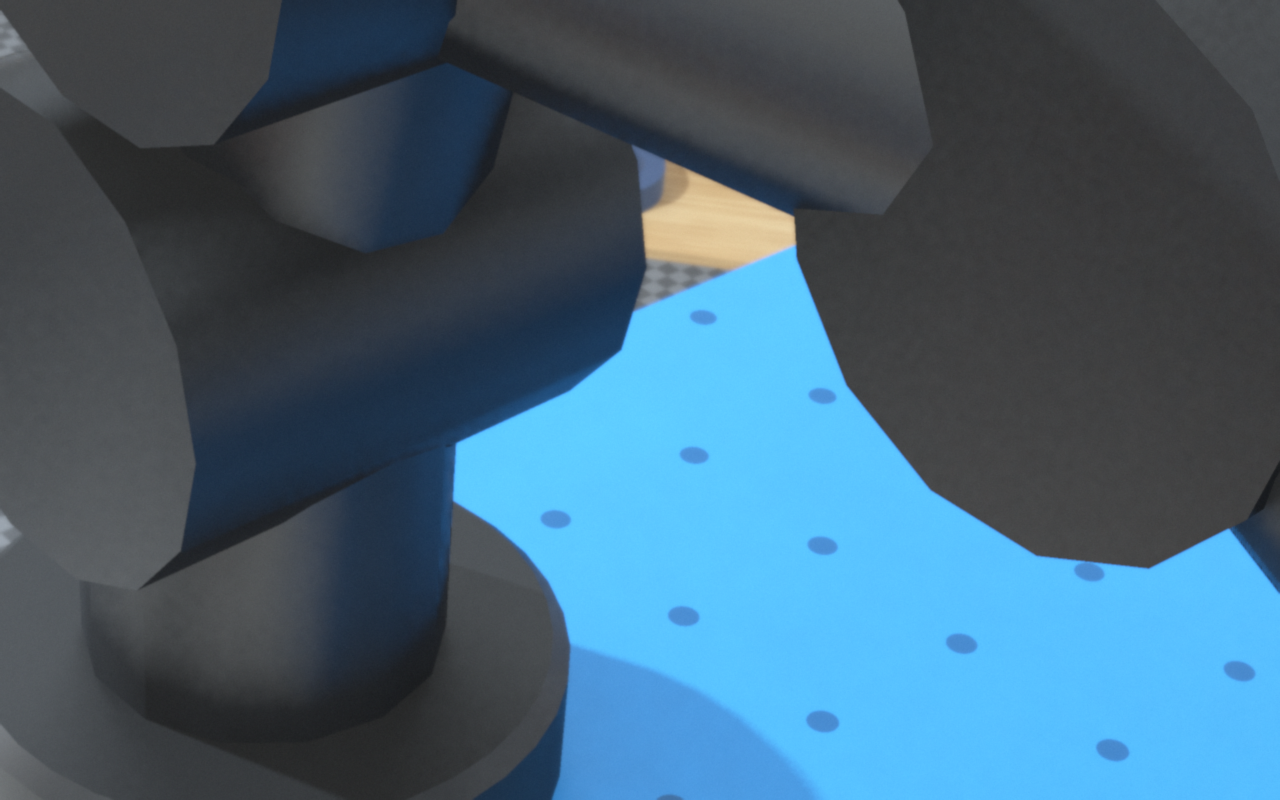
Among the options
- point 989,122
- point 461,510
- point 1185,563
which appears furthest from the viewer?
point 1185,563

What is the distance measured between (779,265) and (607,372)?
0.078m

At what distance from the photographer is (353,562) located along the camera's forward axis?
535 mm

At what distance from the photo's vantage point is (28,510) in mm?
524

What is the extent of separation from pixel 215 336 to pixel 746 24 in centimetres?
11.0

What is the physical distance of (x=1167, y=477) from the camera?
1.327 ft

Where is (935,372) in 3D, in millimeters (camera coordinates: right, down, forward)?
(46, -4, 432)

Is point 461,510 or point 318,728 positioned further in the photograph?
point 461,510

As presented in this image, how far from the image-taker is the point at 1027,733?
630mm

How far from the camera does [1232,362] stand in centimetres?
38.8

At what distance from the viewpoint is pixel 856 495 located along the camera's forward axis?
70.1 centimetres

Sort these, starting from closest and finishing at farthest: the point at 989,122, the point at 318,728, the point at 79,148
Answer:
the point at 989,122
the point at 79,148
the point at 318,728

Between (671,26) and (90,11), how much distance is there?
96 millimetres

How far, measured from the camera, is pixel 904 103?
0.415m

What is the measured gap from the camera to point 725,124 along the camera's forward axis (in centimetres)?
42.9

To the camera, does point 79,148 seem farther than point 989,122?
Yes

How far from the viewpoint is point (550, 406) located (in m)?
0.723

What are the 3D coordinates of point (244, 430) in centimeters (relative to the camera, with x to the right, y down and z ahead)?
(-6.8, 0.5, 47.6)

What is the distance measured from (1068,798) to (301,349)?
0.225m

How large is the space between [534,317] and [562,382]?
33 mm

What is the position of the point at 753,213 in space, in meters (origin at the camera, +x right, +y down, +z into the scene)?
(0.094, -0.155, 2.298)

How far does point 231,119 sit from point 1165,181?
0.466 ft

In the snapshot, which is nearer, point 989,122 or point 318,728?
point 989,122
